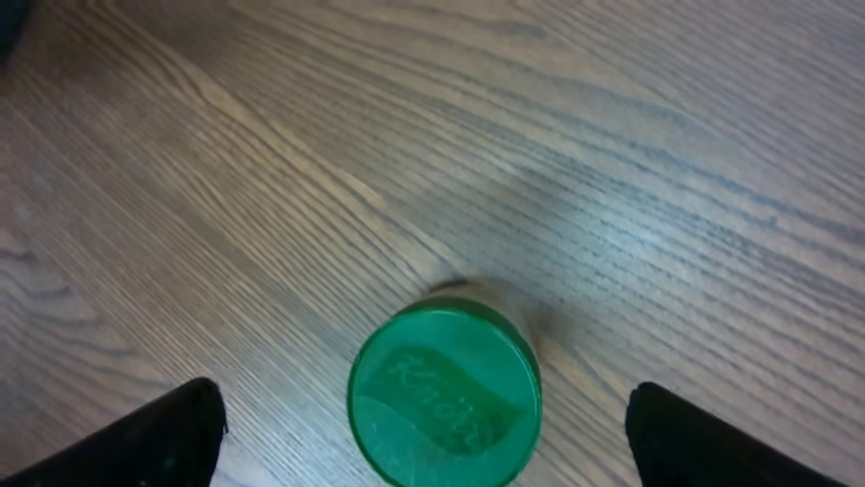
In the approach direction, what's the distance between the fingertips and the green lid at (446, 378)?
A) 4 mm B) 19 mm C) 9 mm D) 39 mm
D
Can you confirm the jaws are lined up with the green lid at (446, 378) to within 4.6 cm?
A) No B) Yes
B
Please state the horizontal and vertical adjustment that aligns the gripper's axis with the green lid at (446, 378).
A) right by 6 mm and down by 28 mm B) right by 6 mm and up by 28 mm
A
